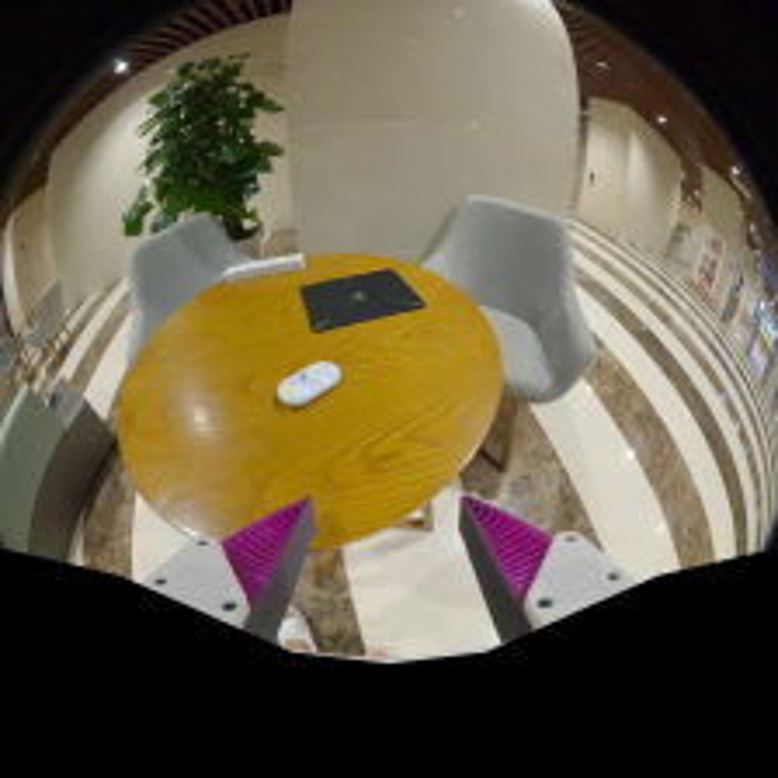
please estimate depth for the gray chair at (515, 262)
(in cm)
about 111.4 cm

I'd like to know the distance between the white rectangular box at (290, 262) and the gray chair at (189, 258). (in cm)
about 76.7 cm

